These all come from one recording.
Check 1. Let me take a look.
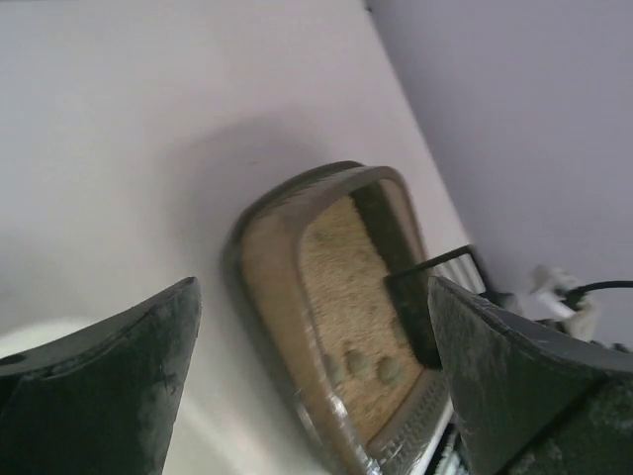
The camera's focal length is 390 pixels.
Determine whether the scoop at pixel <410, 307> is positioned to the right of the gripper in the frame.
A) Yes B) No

A

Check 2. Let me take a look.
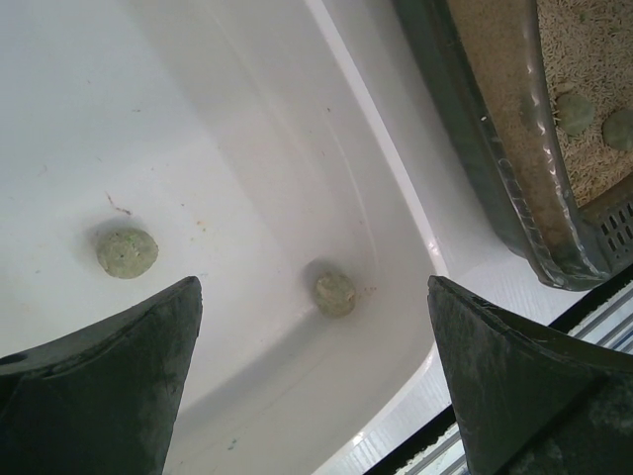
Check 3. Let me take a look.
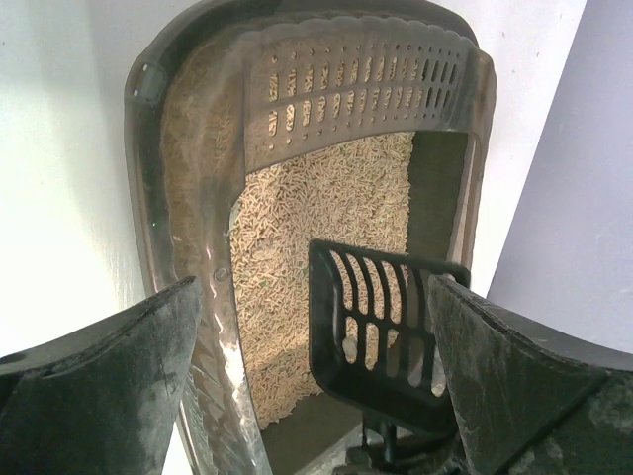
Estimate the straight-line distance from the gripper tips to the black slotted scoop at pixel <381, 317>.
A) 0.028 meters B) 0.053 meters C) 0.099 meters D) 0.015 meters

C

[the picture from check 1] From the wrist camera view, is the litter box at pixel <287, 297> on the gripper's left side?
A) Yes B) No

A

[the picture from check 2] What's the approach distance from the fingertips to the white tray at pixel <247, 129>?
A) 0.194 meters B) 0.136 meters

B

